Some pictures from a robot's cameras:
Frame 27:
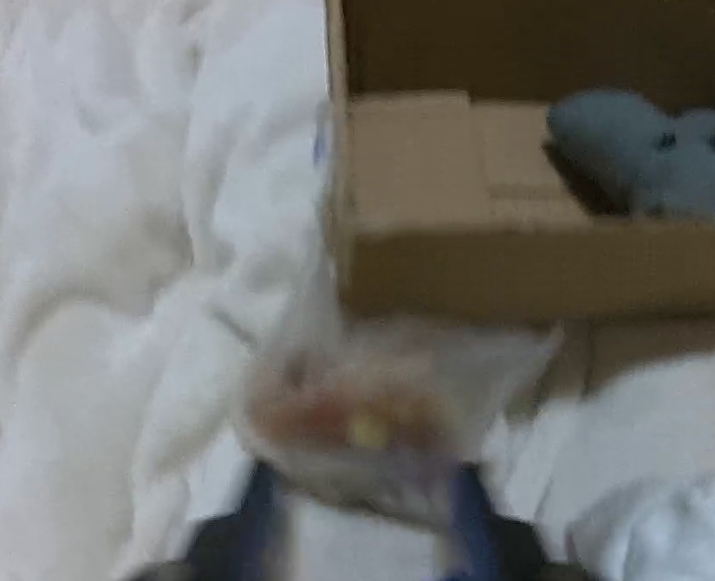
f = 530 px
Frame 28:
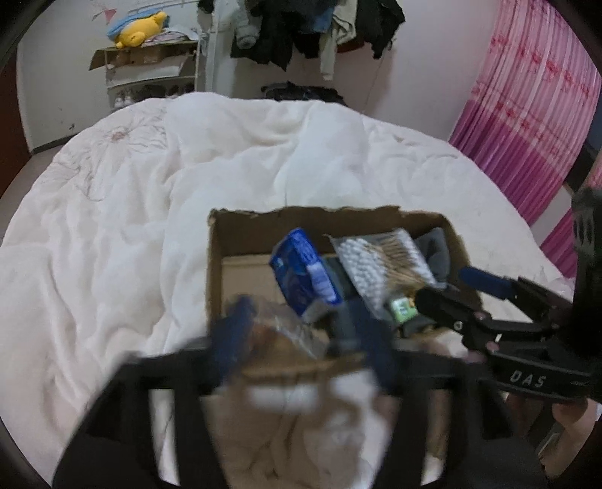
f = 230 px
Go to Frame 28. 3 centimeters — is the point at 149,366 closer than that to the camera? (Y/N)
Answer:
N
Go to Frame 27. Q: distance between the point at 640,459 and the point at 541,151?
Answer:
Close to 12.5 centimeters.
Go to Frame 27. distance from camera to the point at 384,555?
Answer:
Somewhere near 14.1 centimeters.
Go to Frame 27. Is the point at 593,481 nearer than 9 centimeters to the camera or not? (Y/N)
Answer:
N
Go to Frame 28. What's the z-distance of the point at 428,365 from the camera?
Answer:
Somewhere near 6.3 centimeters.
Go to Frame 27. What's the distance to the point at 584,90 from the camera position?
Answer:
Looks like 20.3 centimeters.
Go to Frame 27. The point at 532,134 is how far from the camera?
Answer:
I'd say 20.9 centimeters.
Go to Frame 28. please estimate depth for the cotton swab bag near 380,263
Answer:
It's 19.8 centimeters away.
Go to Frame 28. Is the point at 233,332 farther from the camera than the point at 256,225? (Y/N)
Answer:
N
